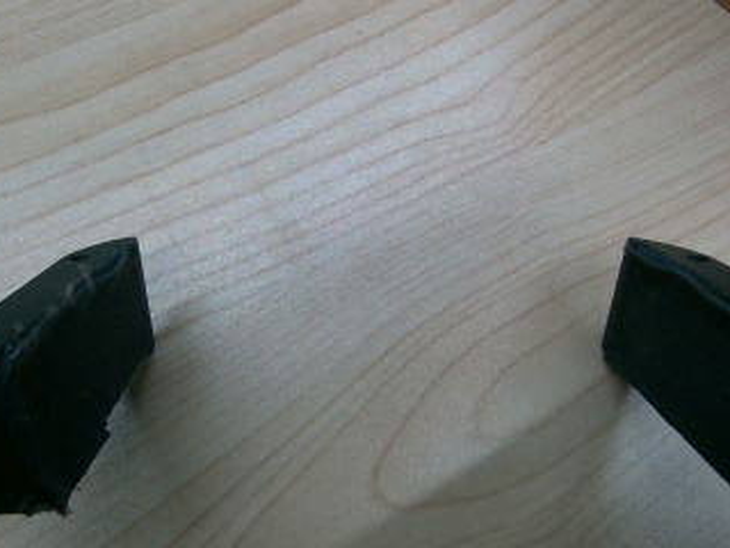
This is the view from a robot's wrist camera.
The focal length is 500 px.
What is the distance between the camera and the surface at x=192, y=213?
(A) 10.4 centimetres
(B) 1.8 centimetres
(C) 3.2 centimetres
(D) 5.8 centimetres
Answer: A
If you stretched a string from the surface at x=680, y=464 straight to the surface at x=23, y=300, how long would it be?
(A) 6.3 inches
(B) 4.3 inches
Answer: B
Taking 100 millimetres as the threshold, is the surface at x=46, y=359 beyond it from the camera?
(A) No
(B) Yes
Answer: A
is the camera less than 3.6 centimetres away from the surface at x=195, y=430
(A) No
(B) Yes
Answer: A
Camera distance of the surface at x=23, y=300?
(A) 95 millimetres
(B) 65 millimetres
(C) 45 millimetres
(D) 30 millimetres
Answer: B
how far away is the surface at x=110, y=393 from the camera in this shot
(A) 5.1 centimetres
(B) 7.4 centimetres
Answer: B
